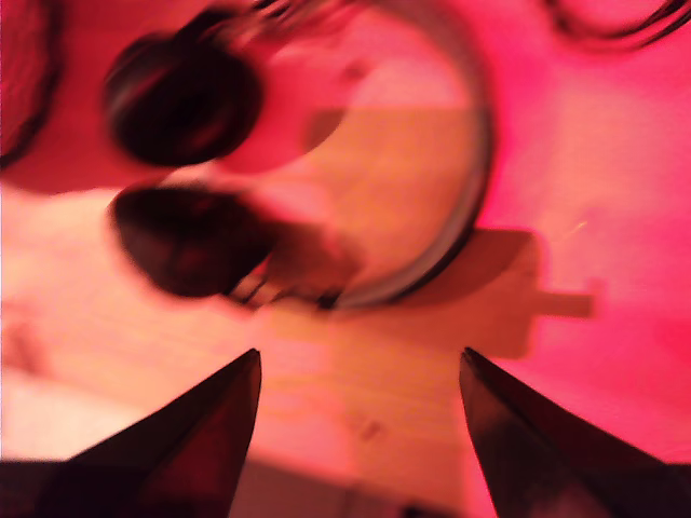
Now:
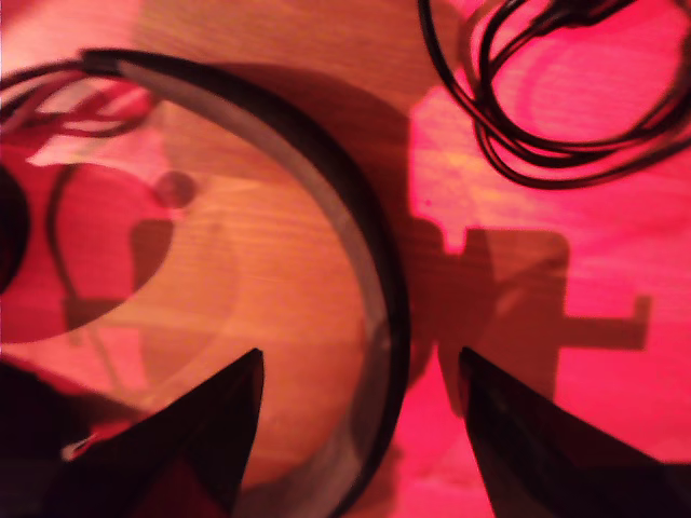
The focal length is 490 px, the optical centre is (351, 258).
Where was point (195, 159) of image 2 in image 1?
[373, 49]
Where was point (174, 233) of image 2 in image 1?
[354, 99]
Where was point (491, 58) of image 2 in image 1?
out of view
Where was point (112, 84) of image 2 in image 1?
[329, 5]
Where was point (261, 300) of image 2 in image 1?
[405, 143]
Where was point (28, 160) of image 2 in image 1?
[271, 54]
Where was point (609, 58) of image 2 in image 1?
out of view
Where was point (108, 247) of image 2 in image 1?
[312, 109]
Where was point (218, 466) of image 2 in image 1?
on the gripper
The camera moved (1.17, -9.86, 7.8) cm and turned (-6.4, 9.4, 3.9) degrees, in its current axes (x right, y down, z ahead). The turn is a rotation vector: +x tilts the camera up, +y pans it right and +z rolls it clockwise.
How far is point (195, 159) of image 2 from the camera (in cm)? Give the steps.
Match in image 1: (373, 49)
Lens distortion: small
Without the rotation = (373, 49) rotated by (6.4, -9.4, -3.9) degrees = (274, -20)
Disparity in y = -20 - 159 = -179 px
Pixels from centre = -20 - 258 = -278 px
Depth = (focal length · move down - pixels from centre · move ahead) / disparity = (490 · (-9.86) - (-278) · 7.8) / (-179) = (-4831.4 - (-2168.4)) / (-179) = -2663 / (-179) = 14.9 cm
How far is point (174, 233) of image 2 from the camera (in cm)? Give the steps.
Match in image 1: (354, 99)
Lens distortion: small
Without the rotation = (354, 99) rotated by (6.4, -9.4, -3.9) degrees = (258, 36)
Disparity in y = 36 - 233 = -197 px
Pixels from centre = 36 - 258 = -222 px
Depth = (focal length · move down - pixels from centre · move ahead) / disparity = (490 · (-9.86) - (-222) · 7.8) / (-197) = (-4831.4 - (-1731.6)) / (-197) = -3099.8 / (-197) = 15.7 cm
